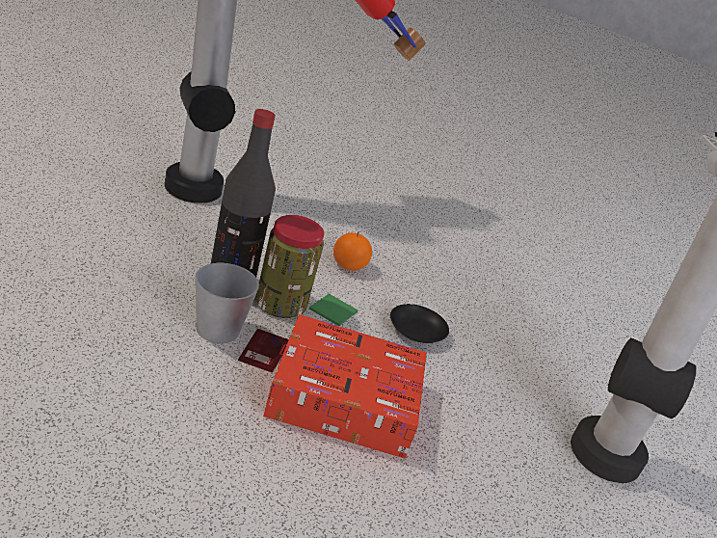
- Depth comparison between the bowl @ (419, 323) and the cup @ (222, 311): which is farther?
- the bowl
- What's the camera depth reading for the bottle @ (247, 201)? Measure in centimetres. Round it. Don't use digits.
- one hundred thirteen centimetres
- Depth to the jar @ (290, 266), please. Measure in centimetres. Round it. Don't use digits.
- one hundred sixteen centimetres
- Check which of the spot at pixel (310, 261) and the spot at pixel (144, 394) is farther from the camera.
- the spot at pixel (310, 261)
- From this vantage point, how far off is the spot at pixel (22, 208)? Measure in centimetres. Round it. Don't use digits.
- one hundred twenty-nine centimetres
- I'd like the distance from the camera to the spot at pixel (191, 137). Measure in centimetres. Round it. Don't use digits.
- one hundred forty centimetres
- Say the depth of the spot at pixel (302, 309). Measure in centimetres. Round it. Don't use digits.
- one hundred twenty-two centimetres
